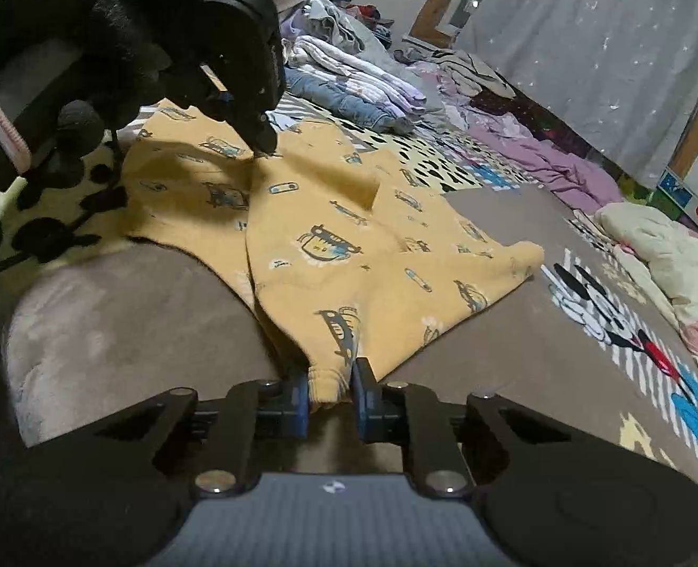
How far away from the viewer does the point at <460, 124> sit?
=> About 130.9 cm.
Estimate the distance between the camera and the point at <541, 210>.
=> About 79.4 cm.
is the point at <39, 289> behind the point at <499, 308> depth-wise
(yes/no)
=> No.
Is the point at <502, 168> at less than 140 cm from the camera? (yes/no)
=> Yes.
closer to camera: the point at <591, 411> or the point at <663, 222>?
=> The point at <591, 411>.
